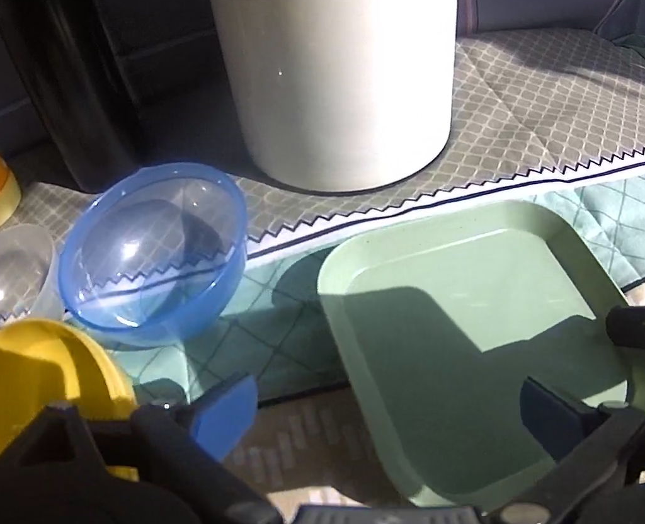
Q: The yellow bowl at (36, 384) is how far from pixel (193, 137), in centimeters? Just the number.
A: 21.6
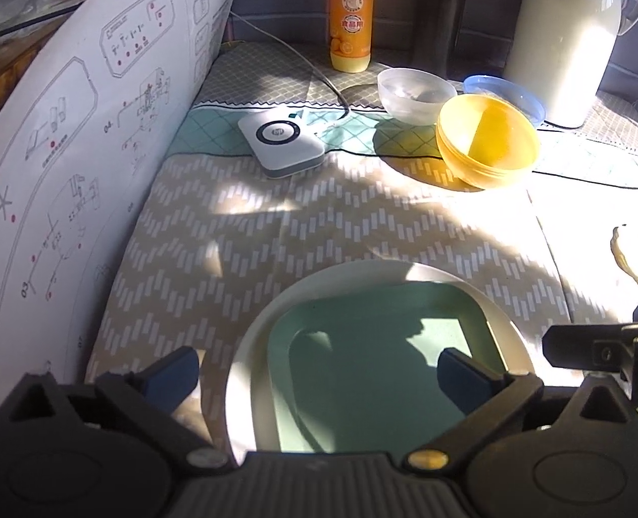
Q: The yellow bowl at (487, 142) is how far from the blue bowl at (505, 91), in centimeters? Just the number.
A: 12.1
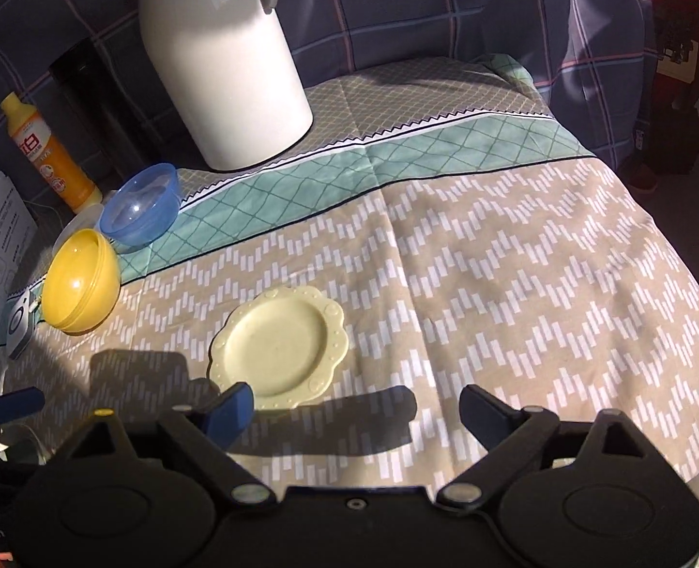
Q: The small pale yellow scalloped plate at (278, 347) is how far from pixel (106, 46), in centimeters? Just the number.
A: 47.2
